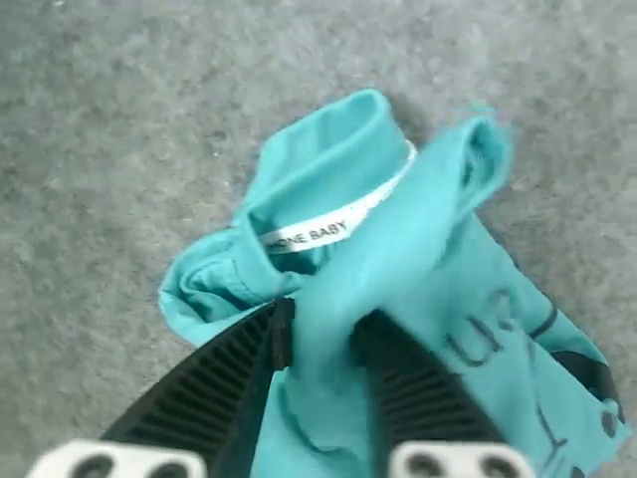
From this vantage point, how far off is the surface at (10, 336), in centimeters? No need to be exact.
17 centimeters
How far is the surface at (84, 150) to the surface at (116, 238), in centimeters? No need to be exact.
3 centimeters
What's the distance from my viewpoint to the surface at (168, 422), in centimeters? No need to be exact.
8 centimeters
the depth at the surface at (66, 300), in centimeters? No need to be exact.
17 centimeters
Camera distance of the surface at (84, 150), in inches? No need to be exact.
6 inches
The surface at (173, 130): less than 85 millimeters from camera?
no
